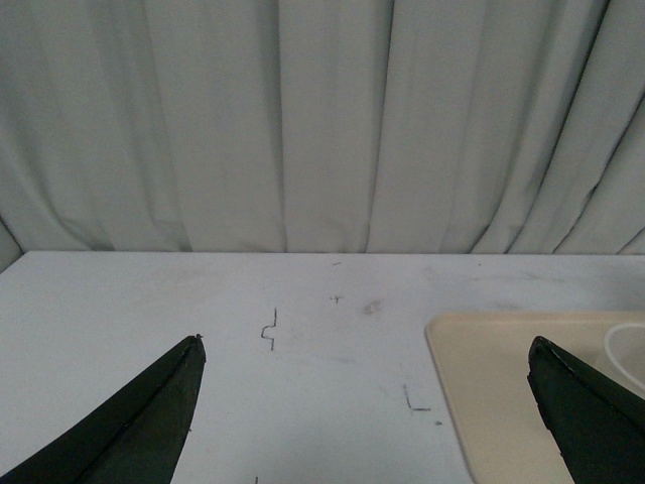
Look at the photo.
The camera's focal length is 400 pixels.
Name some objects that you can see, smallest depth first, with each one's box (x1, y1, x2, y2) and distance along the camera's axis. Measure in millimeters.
- white bowl: [595, 323, 645, 399]; 366 mm
- gray curtain: [0, 0, 645, 253]; 481 mm

